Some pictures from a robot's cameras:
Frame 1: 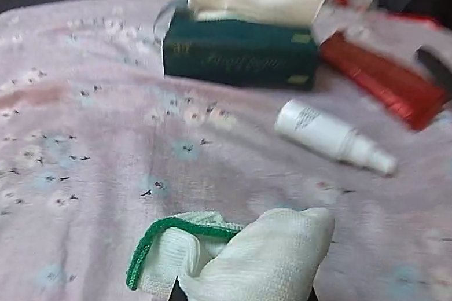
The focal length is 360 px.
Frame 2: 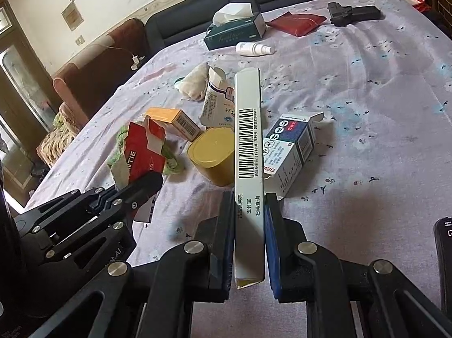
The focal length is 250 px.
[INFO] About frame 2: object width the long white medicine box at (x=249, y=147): 1.4 cm
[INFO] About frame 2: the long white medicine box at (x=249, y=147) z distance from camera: 12.1 cm
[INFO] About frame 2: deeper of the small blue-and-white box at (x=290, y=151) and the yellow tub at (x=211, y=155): the yellow tub
